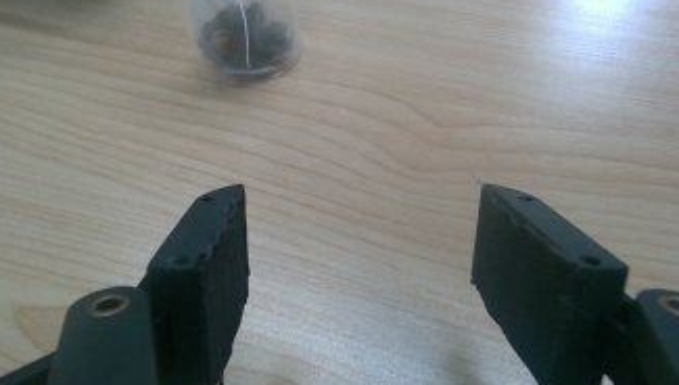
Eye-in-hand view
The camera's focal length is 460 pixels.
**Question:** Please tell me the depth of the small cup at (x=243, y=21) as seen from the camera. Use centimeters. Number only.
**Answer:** 18.1

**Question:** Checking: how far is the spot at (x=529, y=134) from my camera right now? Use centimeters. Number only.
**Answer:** 17.4

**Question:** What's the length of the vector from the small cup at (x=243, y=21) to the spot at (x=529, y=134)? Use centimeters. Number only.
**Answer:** 12.0

